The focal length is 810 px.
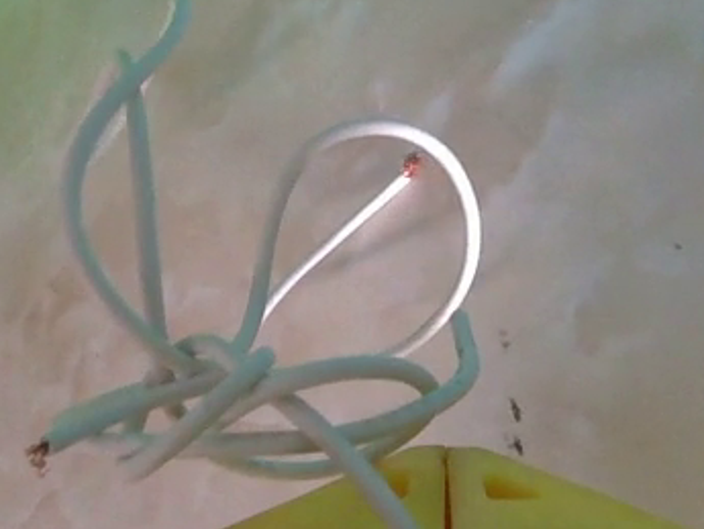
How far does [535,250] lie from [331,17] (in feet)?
0.182

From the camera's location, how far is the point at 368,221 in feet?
0.411

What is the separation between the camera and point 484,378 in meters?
0.110

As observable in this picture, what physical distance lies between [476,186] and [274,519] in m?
0.055

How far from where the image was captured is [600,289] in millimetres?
99

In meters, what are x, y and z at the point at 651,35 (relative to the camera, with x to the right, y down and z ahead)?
(0.038, -0.029, 0.096)

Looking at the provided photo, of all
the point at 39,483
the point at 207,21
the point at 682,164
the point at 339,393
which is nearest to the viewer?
the point at 682,164

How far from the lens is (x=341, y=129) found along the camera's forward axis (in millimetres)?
127

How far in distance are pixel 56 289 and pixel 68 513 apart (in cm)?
4.7

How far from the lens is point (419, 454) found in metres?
0.089

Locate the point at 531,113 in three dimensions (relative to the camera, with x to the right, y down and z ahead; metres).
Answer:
(0.025, -0.021, 0.107)

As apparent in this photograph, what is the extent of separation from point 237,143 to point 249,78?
0.012 metres

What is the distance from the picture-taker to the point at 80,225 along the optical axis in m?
0.173

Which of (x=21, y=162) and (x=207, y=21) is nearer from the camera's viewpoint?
(x=207, y=21)

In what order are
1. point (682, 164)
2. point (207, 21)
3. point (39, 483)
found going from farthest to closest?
point (39, 483)
point (207, 21)
point (682, 164)

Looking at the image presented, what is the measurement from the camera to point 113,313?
164mm

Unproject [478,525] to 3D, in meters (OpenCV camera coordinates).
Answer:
(0.011, 0.023, 0.073)

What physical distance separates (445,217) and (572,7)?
0.112 ft

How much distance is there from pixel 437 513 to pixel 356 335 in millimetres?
52

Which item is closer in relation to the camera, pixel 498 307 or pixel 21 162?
pixel 498 307

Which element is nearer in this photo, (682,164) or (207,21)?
(682,164)

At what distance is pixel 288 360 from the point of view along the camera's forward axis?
13.5 cm

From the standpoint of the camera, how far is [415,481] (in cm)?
8.3
